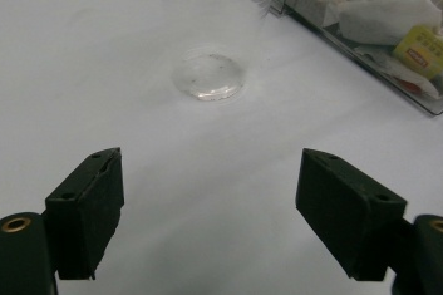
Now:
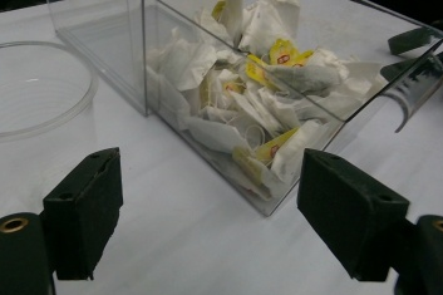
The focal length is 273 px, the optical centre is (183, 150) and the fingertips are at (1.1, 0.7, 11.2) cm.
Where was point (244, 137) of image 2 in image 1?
[439, 7]
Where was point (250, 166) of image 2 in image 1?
[431, 50]
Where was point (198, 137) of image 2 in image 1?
[351, 29]
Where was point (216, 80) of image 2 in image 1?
out of view
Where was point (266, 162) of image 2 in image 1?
out of view
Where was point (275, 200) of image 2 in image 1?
out of view
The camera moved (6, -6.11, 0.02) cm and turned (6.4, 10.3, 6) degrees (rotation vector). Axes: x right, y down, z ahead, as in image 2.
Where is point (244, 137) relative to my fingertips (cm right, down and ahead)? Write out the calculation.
Match in image 1: (439, 7)
Lens distortion: small
Without the rotation = (439, 7) rotated by (-6.4, -10.3, -6) degrees = (339, 40)
Shift in y = 40 − 137 = -97 px
Pixels from centre = 40 − 150 = -110 px
Depth = (focal length × move down − pixels from centre × move ahead) / shift = (273 × (-6.11) − (-110) × 0.02) / (-97) = (-1668.03 − (-2.2)) / (-97) = -1665.83 / (-97) = 17.2 cm
Right of the camera = (x − centre x) × depth / focal length = (244 − 183) × 17.2 / 273 = 3.8 cm
Down from the camera = (y − centre y) × depth / focal length = (137 − 150) × 17.2 / 273 = -0.8 cm
From the fingertips = (right, down, depth) − fingertips = (3.8, -0.8, 17.2) − (1.1, 0.7, 11.2) = (2.7, -1.5, 6.0) cm
Between the fingers? no
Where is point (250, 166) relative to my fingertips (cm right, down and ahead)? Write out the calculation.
Match in image 1: (431, 50)
Lens distortion: small
Without the rotation = (431, 50) rotated by (-6.4, -10.3, -6) degrees = (339, 74)
Shift in y = 74 − 166 = -92 px
Pixels from centre = 74 − 150 = -76 px
Depth = (focal length × move down − pixels from centre × move ahead) / shift = (273 × (-6.11) − (-76) × 0.02) / (-92) = (-1668.03 − (-1.52)) / (-92) = -1666.51 / (-92) = 18.1 cm
Right of the camera = (x − centre x) × depth / focal length = (250 − 183) × 18.1 / 273 = 4.4 cm
Down from the camera = (y − centre y) × depth / focal length = (166 − 150) × 18.1 / 273 = 1.1 cm
From the fingertips = (right, down, depth) − fingertips = (4.4, 1.1, 18.1) − (1.1, 0.7, 11.2) = (3.3, 0.4, 6.9) cm
Between the fingers? no
